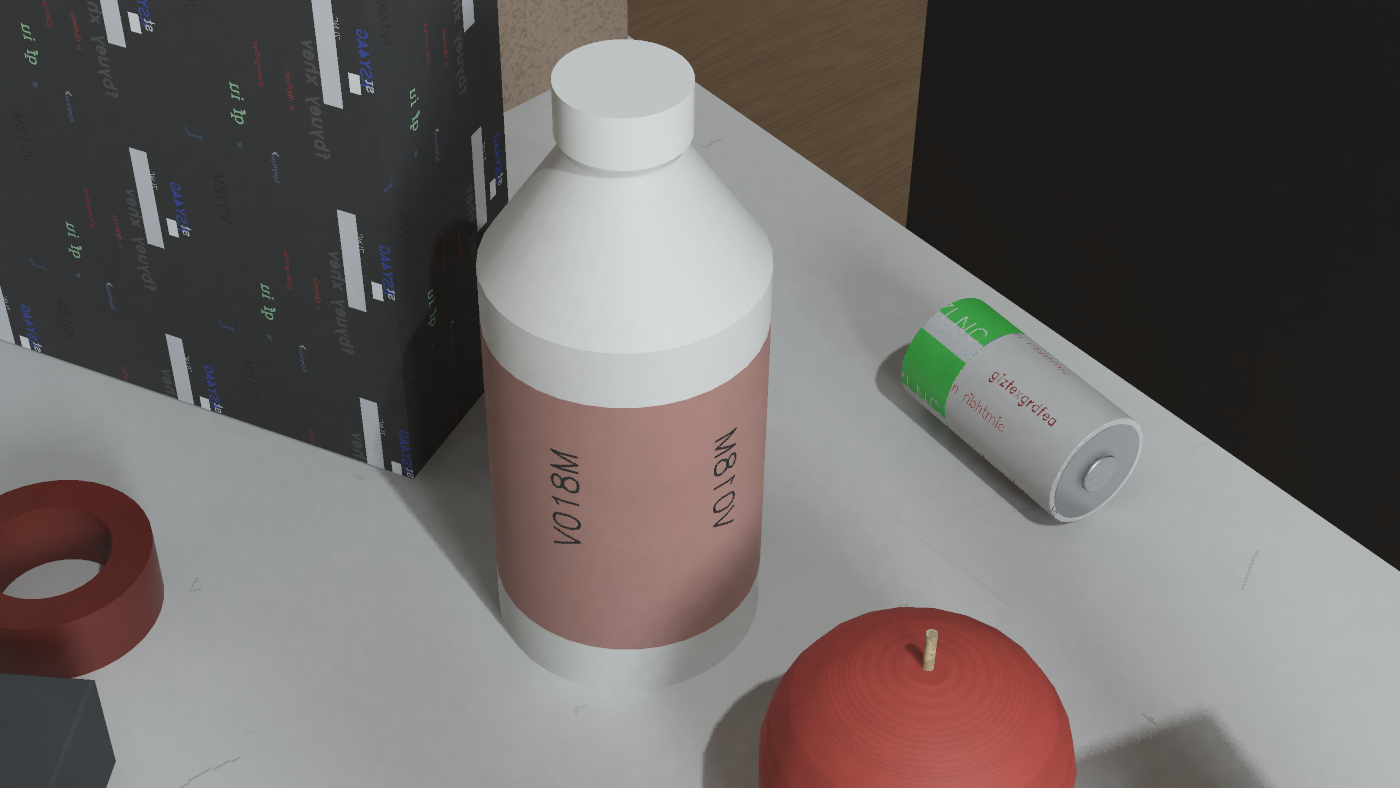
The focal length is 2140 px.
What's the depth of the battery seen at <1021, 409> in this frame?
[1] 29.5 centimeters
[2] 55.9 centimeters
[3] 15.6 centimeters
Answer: [2]
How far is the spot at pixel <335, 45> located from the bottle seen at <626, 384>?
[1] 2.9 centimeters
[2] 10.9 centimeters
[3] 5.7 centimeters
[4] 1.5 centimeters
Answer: [2]
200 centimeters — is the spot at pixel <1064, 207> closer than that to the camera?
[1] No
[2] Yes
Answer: [2]
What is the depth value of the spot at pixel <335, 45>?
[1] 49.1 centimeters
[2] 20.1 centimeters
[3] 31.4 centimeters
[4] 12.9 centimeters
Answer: [1]
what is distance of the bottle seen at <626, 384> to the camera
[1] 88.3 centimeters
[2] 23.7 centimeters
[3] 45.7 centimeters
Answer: [3]
